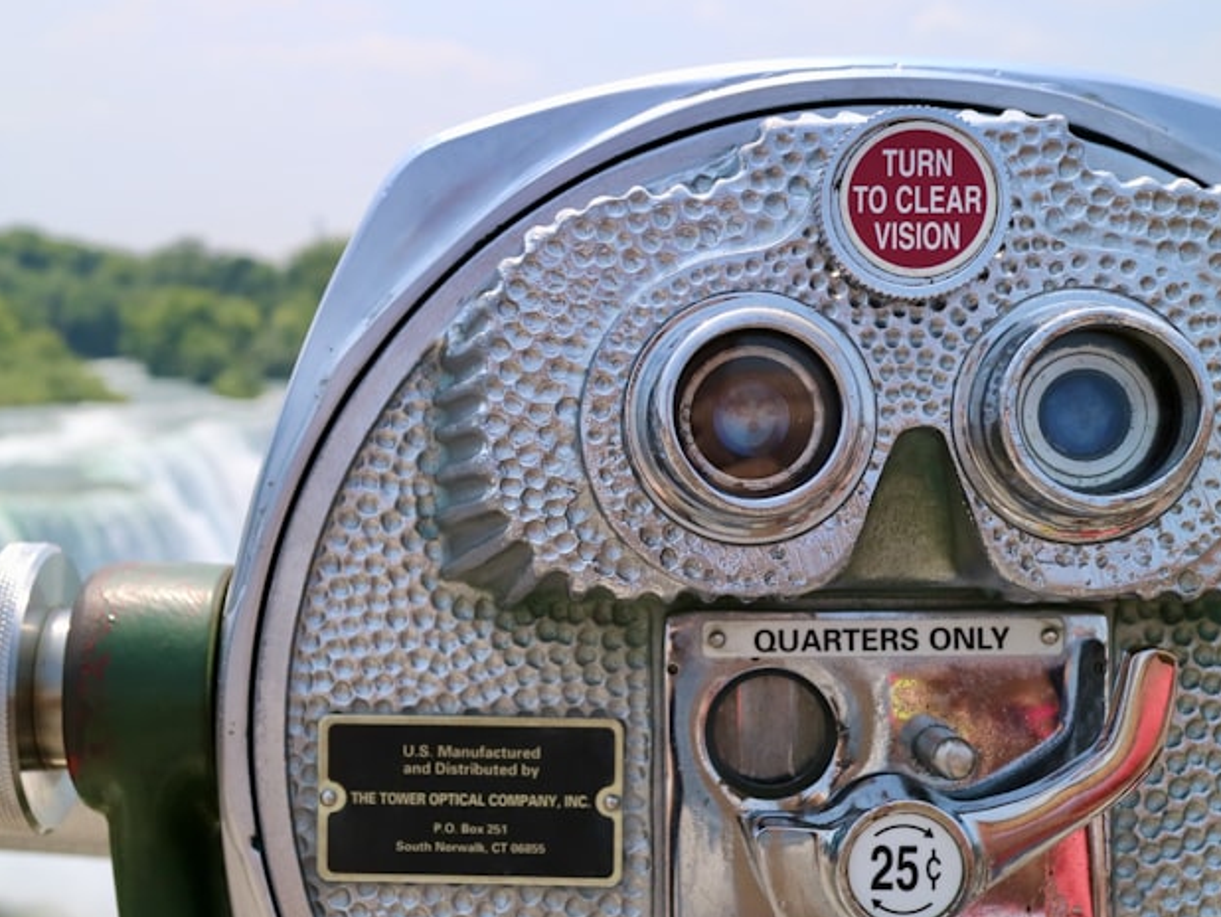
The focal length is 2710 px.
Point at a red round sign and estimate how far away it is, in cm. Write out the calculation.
Position in the image: (917, 198)
Opposite edges: (838, 196), (996, 202)
Span in the image = √((996 − 838)² + (202 − 196)²) = 158 px
Physical span ≈ 3.3 cm
Distance from the camera = focal length × physical span ÷ span in the image = 2710 × 3.3 ÷ 158 = 56.6 cm
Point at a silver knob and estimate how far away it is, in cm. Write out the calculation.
Position in the image: (20, 690)
Opposite edges: (16, 831), (24, 544)
Span in the image = √((24 − 16)² + (831 − 544)²) = 287 px
Physical span ≈ 6.5 cm
Distance from the camera = focal length × physical span ÷ span in the image = 2710 × 6.5 ÷ 287 = 61.4 cm
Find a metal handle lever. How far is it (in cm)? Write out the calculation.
Position in the image: (959, 829)
Opposite edges: (773, 912), (1176, 690)
Span in the image = √((1176 − 773)² + (912 − 690)²) = 460 px
Physical span ≈ 9.5 cm
Distance from the camera = focal length × physical span ÷ span in the image = 2710 × 9.5 ÷ 460 = 56.0 cm
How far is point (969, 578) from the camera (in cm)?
57.4
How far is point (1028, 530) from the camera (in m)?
0.565
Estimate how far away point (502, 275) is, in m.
0.574
